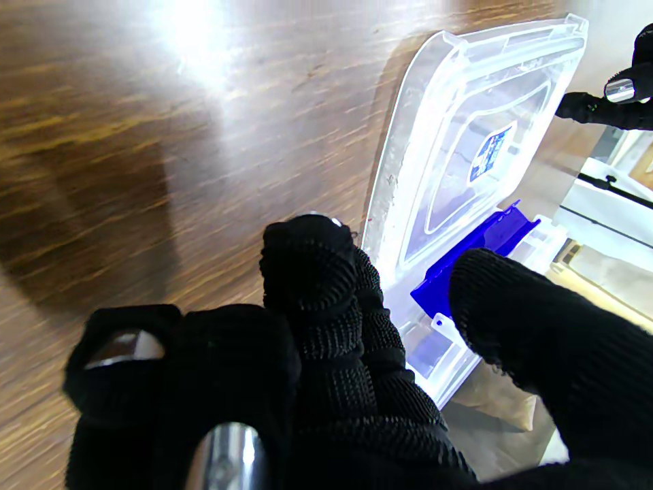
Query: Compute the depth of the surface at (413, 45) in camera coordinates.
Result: 14.8 cm.
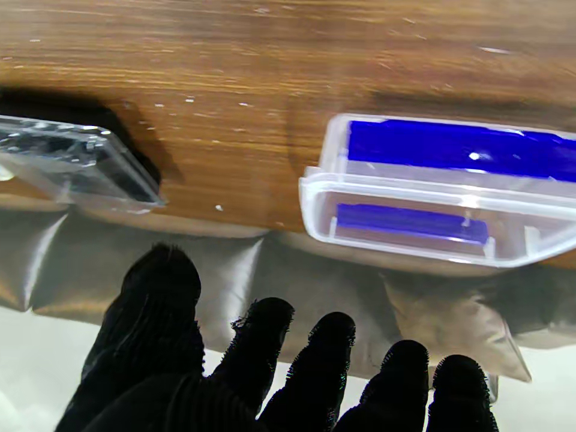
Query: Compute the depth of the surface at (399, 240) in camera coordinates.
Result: 32.7 cm.
